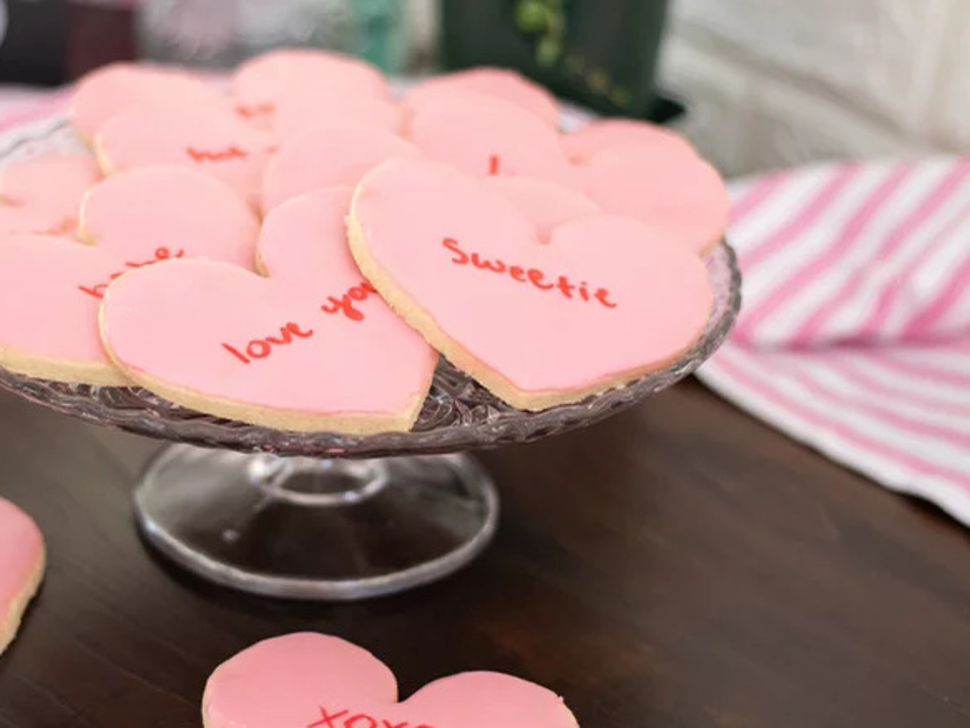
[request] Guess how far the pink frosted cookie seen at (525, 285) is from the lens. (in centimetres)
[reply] I'd estimate 59.1 centimetres.
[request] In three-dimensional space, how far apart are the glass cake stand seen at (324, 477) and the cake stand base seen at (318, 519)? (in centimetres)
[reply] Best guess: 2.0 centimetres.
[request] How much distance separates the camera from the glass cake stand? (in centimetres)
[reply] The glass cake stand sits about 67.8 centimetres away.
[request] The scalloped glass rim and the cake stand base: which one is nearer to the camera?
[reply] The scalloped glass rim, by the look of it.
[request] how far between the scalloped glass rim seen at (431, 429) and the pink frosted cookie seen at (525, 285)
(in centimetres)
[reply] I'd say 4.9 centimetres.
